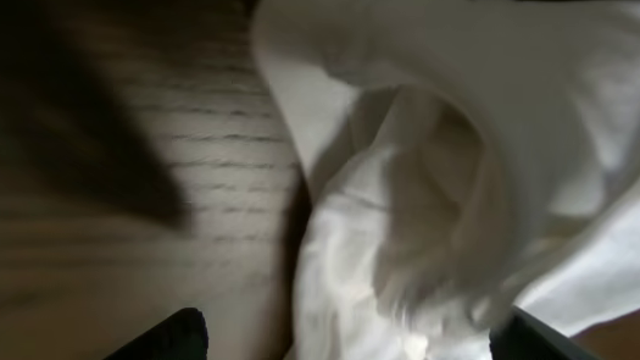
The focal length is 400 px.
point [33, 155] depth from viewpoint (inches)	3.5
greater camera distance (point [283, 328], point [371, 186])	point [283, 328]
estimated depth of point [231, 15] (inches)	3.3
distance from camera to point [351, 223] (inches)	4.2
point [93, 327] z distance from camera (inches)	4.7
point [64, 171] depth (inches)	3.7
